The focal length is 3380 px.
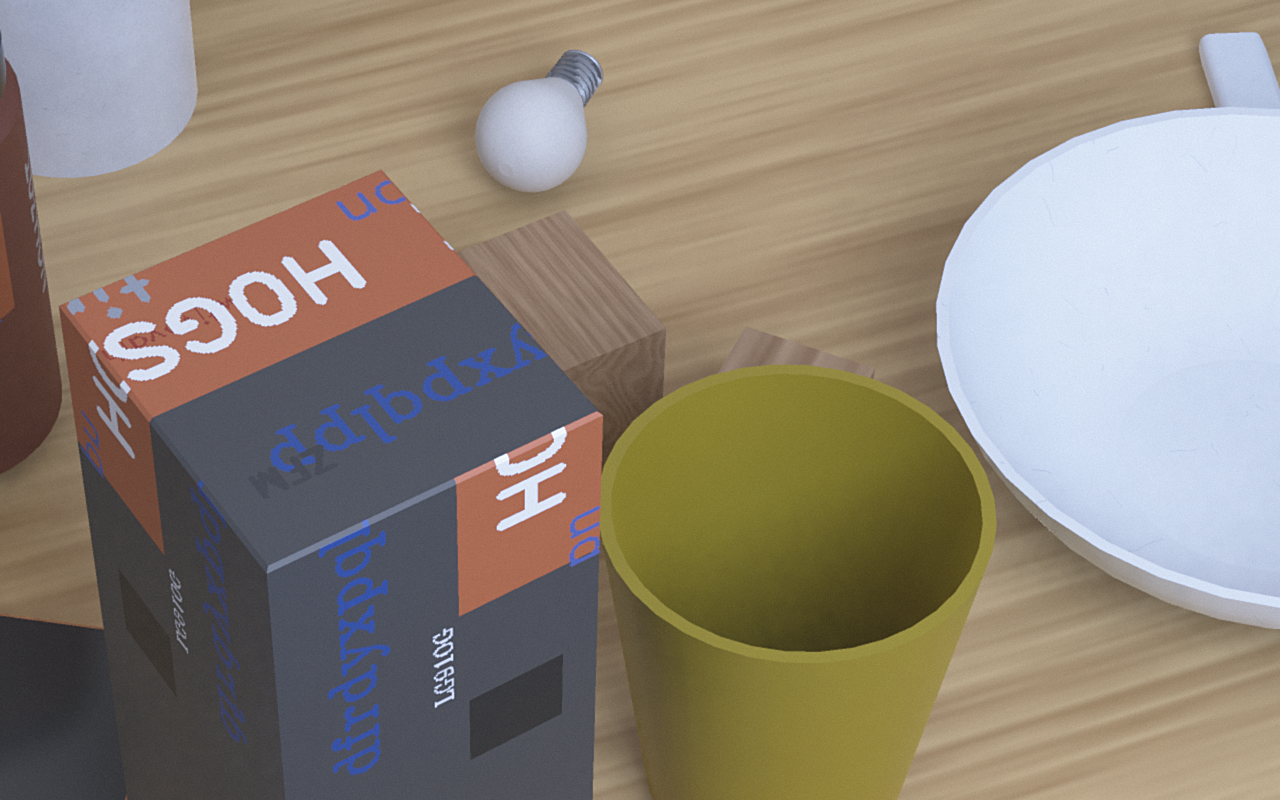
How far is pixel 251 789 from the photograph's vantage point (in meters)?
0.643

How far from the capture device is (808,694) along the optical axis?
71.3 centimetres

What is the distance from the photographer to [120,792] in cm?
77.9

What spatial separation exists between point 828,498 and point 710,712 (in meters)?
0.075

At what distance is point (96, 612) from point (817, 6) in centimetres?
30.0

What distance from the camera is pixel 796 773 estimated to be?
2.429 feet

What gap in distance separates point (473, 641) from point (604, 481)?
0.370 ft

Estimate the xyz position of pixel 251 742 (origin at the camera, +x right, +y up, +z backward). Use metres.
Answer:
(-0.073, -0.064, -0.630)

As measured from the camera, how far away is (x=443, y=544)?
604 millimetres

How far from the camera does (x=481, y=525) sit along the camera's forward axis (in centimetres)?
60.7

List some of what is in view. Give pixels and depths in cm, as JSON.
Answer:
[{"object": "cup", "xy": [794, 565], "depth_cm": 79.4}]

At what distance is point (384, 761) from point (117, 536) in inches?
2.72

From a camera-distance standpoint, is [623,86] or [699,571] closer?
[699,571]

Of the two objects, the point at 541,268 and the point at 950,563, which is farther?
the point at 541,268

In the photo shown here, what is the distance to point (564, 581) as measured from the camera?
2.079 ft

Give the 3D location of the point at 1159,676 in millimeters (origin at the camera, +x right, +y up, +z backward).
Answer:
(126, -67, -821)

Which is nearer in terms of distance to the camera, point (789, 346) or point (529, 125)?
point (789, 346)

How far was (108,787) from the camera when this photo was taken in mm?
779
